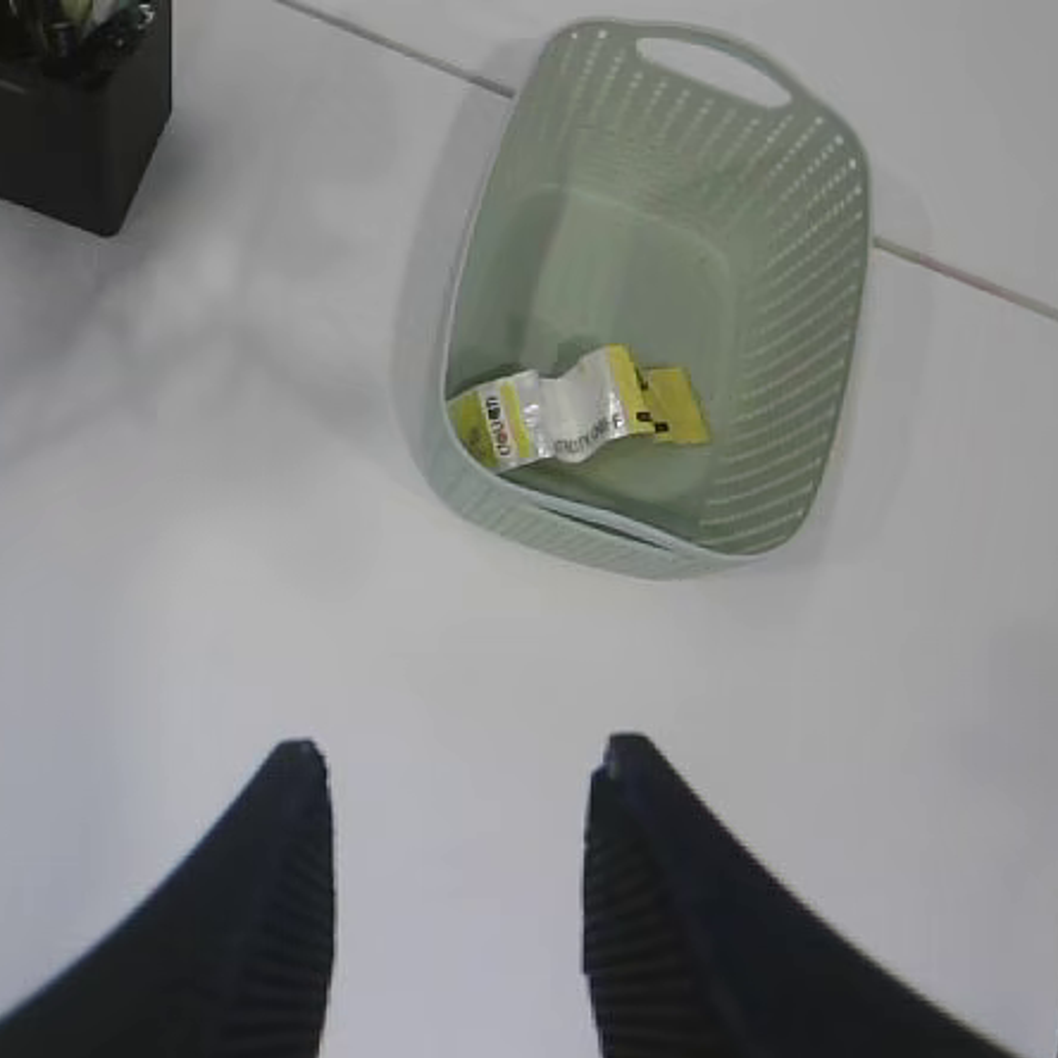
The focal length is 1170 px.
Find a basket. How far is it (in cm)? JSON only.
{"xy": [682, 220], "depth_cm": 55.0}
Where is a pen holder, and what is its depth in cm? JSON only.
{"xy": [51, 141], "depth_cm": 43.4}
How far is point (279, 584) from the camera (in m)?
0.470
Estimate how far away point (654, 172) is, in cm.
53.5
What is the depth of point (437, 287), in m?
0.522
